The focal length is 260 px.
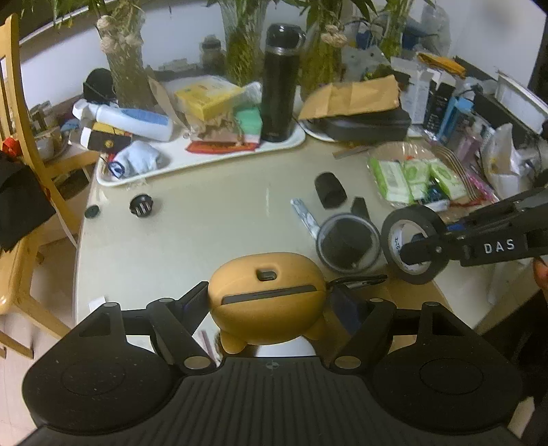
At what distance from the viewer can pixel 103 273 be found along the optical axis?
305 mm

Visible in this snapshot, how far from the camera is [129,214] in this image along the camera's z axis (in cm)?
37.3

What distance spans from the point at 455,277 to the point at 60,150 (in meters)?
1.10

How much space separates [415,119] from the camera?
585mm

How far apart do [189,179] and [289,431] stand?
0.44 m

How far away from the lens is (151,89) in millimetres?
441

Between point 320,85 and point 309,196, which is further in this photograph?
point 320,85

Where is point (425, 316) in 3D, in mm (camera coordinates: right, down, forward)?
(57, 32, 79)

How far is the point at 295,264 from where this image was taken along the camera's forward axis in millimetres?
141

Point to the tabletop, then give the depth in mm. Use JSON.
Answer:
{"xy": [212, 220], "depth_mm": 377}

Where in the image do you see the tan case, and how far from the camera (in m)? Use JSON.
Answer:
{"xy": [266, 301], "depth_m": 0.126}

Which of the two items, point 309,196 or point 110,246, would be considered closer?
point 110,246

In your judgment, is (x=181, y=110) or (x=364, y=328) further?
(x=181, y=110)

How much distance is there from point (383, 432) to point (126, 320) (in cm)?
9.3

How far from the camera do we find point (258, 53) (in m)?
0.46

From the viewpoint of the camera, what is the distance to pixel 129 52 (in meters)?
0.37

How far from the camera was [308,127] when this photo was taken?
53.1 centimetres

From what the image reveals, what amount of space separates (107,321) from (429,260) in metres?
0.21

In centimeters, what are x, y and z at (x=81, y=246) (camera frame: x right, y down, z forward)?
(-30.8, 2.9, 32.7)
